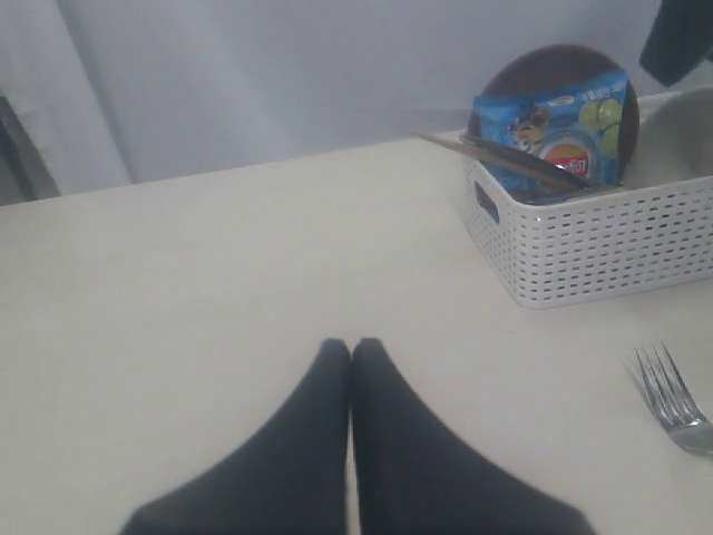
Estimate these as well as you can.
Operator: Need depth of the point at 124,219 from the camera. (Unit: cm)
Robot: The camera is 59.0 cm from the point at 124,219.
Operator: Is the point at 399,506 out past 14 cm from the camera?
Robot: no
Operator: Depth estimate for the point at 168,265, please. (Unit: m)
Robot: It's 0.504 m away.
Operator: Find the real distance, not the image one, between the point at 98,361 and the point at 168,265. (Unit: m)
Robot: My estimate is 0.118 m.
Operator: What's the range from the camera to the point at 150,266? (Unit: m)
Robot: 0.505 m, roughly.
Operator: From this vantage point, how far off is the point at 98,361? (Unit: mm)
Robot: I'd estimate 408 mm.
